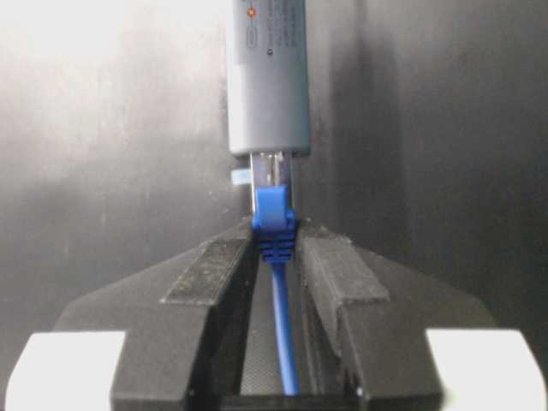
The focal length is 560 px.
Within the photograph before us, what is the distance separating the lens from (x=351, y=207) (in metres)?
0.219

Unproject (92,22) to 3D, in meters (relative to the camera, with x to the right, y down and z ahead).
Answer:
(-0.076, -0.082, 0.239)

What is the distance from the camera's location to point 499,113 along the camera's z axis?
0.717 ft

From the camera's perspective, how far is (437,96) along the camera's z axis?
0.726 ft

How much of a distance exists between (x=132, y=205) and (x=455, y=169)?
0.428ft

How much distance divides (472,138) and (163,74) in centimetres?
12.8

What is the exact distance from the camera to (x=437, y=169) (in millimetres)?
218

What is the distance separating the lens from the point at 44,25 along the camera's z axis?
0.241 meters

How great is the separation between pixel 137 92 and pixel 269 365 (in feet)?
0.408

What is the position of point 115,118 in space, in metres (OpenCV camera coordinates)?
(-0.065, -0.040, 0.234)

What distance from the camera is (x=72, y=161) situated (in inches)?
9.21

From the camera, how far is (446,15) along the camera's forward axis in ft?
0.734

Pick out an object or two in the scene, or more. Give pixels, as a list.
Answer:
- LAN cable (274, 224)

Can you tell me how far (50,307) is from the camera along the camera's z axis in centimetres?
22.5

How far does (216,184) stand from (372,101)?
72 millimetres
